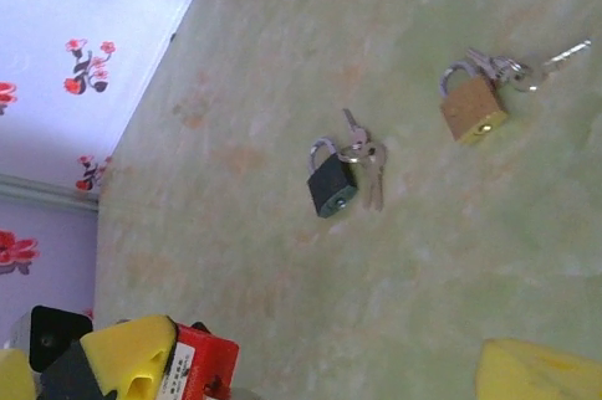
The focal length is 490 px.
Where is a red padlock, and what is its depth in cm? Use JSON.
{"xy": [204, 359], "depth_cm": 19.9}
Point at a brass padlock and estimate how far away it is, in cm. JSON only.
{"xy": [472, 108], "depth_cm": 22.3}
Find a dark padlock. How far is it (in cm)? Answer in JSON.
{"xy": [331, 183], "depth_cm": 29.6}
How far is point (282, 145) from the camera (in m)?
0.375
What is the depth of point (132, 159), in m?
0.743
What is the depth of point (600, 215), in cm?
17.5
